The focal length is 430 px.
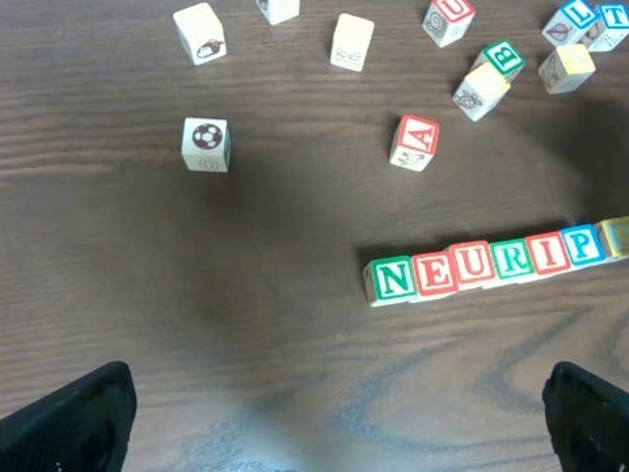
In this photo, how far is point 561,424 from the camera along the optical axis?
3.24 inches

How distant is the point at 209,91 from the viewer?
0.36 metres

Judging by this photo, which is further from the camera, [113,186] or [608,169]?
[608,169]

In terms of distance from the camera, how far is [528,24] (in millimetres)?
410

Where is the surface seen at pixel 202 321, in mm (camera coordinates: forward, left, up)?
(306, 79, -61)

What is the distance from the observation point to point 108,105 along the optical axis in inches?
13.77

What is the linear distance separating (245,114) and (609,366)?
353 mm

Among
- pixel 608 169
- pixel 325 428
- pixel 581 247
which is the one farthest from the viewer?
pixel 608 169

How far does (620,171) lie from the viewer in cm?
36.8

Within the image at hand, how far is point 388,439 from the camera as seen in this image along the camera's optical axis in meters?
0.29

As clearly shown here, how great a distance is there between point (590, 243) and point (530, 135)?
0.375 ft

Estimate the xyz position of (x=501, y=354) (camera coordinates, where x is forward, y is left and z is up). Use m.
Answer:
(0.313, -0.141, -0.090)

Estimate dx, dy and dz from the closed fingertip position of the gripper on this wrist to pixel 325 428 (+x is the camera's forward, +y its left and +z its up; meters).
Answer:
(0.195, -0.004, -0.097)

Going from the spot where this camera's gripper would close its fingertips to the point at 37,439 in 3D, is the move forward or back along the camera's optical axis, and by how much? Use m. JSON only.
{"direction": "back", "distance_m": 0.023}

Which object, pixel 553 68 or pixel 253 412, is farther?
pixel 553 68

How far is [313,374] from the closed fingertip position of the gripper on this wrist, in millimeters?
215

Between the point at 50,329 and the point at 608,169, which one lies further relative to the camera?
the point at 608,169

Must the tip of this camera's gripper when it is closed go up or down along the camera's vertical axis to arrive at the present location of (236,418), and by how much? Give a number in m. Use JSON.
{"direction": "down", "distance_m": 0.089}

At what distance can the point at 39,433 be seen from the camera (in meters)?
0.07

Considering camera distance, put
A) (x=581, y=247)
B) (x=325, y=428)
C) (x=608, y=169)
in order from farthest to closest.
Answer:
(x=608, y=169) > (x=581, y=247) > (x=325, y=428)

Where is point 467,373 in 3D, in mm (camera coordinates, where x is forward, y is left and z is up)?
(308, -113, -101)

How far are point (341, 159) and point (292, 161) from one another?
4.0 cm

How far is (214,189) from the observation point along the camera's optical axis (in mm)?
335

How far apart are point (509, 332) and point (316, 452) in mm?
168

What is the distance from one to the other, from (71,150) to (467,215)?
0.32 m

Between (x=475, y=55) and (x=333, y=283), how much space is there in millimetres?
257

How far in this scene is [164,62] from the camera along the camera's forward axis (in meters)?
0.36
